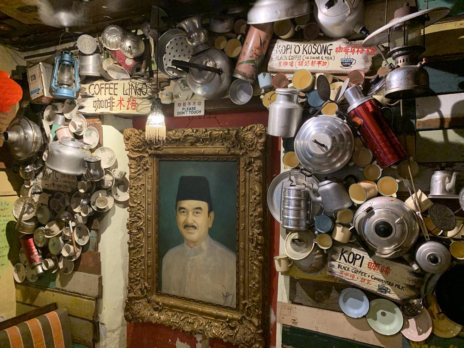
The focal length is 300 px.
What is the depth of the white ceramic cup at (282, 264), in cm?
179.8
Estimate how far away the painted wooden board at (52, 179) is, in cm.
254.7
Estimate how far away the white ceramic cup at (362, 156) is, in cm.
162.9
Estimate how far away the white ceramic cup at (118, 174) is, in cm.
244.1
